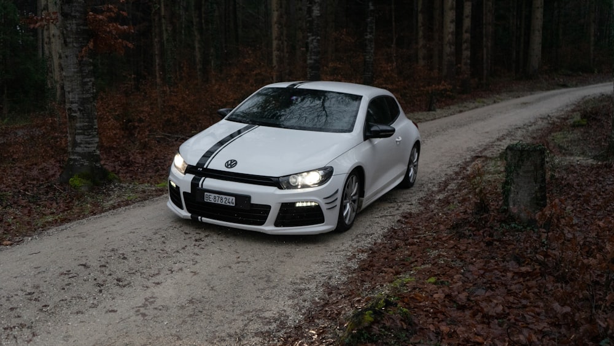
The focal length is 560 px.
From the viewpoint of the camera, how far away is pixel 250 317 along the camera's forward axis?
4.95m

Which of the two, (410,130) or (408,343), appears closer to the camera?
(408,343)

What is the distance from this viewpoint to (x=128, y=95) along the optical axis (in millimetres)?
21953

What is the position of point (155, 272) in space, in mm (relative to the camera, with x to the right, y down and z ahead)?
(-1579, 1033, 5770)

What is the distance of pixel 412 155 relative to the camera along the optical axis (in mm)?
9859

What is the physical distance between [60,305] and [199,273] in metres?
1.37

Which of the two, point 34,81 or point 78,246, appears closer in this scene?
point 78,246

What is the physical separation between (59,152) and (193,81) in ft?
32.5

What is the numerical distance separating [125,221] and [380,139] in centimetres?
379

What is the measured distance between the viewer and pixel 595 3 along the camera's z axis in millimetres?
45281

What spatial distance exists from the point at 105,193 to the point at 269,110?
3342 mm

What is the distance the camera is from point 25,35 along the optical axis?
33.2m

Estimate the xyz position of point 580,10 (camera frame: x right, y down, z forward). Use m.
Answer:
(28.29, -16.76, 57.44)

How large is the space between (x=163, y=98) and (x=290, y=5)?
1042 inches

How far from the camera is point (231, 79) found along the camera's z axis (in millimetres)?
23641

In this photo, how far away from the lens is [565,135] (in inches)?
582

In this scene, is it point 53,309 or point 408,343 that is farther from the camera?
point 53,309

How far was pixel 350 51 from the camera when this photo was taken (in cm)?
3303

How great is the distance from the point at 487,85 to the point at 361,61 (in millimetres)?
7643

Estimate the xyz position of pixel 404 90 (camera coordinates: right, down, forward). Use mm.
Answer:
(4563, -3833, 25875)

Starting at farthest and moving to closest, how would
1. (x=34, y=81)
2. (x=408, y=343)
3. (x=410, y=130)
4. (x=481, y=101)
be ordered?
(x=34, y=81) > (x=481, y=101) > (x=410, y=130) > (x=408, y=343)

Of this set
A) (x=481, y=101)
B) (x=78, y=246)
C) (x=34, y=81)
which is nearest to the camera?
(x=78, y=246)

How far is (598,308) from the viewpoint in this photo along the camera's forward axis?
440cm
